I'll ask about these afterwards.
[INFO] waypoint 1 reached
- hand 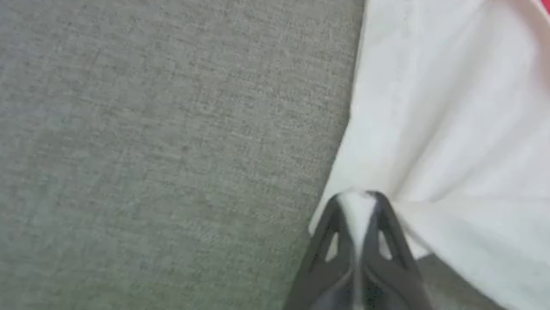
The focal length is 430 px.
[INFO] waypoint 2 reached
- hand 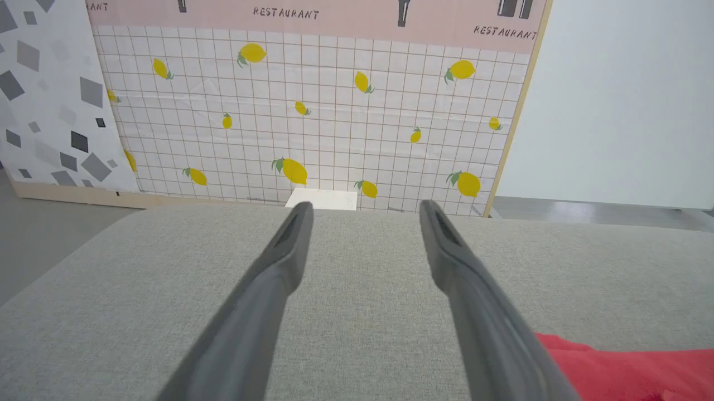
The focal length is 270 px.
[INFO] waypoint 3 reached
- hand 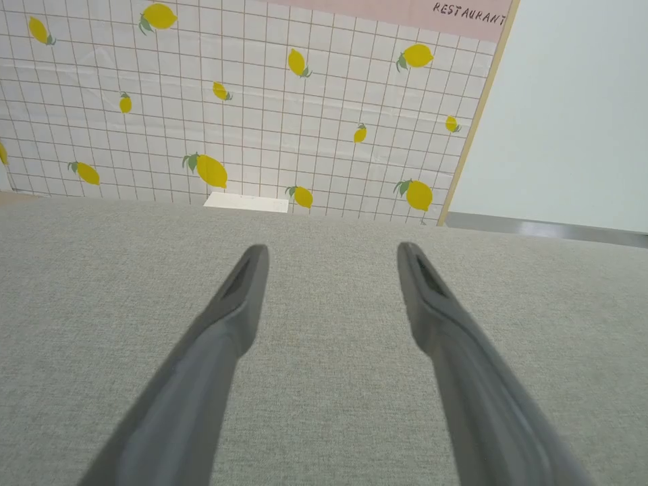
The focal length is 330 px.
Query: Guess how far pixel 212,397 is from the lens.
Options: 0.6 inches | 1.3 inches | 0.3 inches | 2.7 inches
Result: 2.7 inches
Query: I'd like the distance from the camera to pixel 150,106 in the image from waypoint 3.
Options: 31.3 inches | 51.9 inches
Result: 31.3 inches
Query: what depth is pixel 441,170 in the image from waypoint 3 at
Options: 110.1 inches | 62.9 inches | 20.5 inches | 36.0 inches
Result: 36.0 inches
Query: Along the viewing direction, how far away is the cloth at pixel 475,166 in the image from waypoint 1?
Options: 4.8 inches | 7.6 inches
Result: 4.8 inches
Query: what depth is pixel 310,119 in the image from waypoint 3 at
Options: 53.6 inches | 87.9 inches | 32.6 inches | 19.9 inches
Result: 32.6 inches
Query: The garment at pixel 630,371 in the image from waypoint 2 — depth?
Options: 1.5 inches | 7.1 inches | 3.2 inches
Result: 7.1 inches
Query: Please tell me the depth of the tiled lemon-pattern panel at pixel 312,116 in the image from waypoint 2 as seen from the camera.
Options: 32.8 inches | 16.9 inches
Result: 32.8 inches
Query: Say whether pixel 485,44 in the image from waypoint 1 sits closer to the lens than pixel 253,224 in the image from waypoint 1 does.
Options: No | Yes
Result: No
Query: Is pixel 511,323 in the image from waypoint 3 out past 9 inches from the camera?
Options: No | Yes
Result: Yes
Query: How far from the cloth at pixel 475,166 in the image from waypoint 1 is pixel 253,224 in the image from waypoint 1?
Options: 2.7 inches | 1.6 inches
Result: 2.7 inches
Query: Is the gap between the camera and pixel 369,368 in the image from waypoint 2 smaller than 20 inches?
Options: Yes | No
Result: Yes
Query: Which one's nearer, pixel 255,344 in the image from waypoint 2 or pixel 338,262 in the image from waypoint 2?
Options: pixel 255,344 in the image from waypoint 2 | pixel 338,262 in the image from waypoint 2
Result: pixel 255,344 in the image from waypoint 2
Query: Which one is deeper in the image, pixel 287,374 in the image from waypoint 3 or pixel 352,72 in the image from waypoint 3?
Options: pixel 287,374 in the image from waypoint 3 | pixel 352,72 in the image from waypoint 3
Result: pixel 352,72 in the image from waypoint 3
